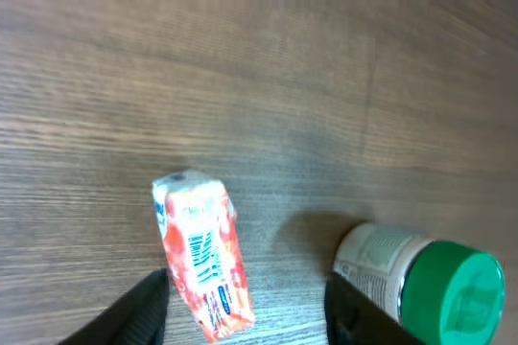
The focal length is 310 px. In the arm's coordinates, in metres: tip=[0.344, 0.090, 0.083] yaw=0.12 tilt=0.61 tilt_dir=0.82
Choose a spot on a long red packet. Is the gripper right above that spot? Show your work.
Long red packet: at (195, 210)
Where the gripper would land: (204, 252)
Gap right in the picture ≈ -0.005 m
Gap up in the picture ≈ 0.019 m
Picture right, in the arm's axes = (cos(yaw), sin(yaw)) = (cos(0.12), sin(0.12)) = (0.993, 0.120)
Picture up, in the arm's axes = (-sin(yaw), cos(yaw)) = (-0.120, 0.993)
Move = gap right · picture right + gap up · picture up = -0.005 · (0.993, 0.120) + 0.019 · (-0.120, 0.993) = (-0.007, 0.018) m
Target = tip + move = (0.344, 0.090) + (-0.007, 0.018) = (0.337, 0.108) m
Distance to move = √((-0.007)² + 0.018²) = 0.019 m
Lined up (within 0.02 m)? 0.019 < 0.02, so yes
